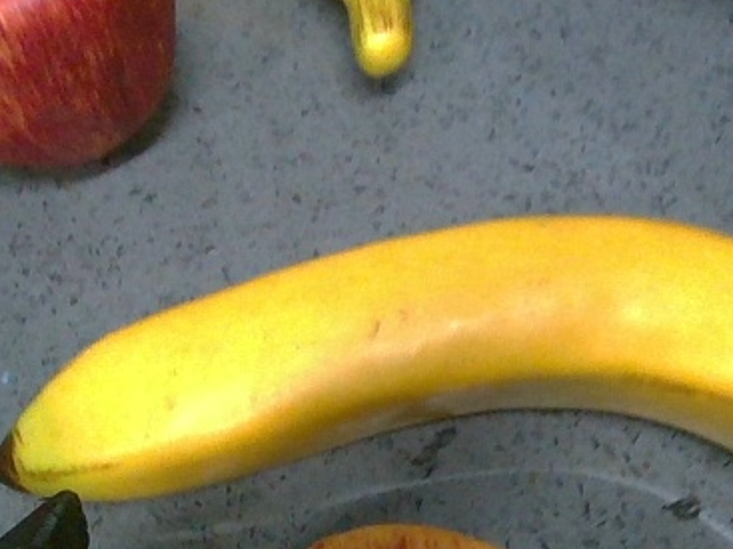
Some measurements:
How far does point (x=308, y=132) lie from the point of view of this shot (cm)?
approx. 21.5cm
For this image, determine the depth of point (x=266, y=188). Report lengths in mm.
approx. 205mm
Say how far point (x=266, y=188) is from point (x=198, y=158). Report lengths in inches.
approx. 0.8in
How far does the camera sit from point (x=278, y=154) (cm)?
approx. 21.1cm
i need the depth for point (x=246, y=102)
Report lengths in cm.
approx. 22.1cm
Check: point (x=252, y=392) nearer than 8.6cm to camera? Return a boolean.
false
